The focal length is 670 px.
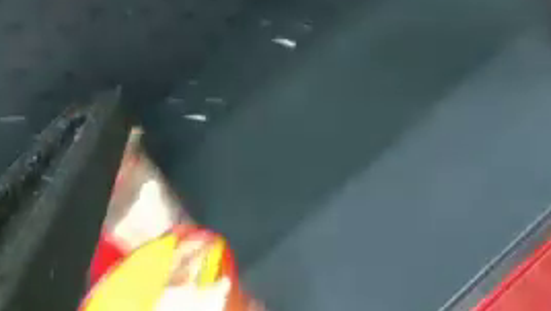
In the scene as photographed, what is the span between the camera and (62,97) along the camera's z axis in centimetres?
47.7

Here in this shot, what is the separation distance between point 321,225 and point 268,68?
0.584 ft

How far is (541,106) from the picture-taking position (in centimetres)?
38.0

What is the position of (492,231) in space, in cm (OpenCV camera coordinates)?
(11.3, 4.0, 34.0)

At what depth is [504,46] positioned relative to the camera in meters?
0.431

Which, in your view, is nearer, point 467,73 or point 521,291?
point 521,291

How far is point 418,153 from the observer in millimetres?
405

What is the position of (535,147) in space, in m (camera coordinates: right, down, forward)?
(0.146, -0.005, 0.363)

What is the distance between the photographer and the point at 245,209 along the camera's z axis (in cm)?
45.3

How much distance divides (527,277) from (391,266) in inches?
2.85

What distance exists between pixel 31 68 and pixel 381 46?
24.3 cm

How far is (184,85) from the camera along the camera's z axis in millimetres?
519

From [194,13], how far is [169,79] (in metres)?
0.053

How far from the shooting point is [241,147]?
0.501 metres

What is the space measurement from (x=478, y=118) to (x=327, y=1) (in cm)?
19.7

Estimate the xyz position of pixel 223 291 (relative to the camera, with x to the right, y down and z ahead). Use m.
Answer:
(-0.016, 0.043, 0.217)

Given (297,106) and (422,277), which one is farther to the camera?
(297,106)

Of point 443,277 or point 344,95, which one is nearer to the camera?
point 443,277

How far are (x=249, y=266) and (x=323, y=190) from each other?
6.6cm

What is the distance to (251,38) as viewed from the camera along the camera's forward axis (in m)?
0.528

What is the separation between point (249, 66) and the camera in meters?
0.537
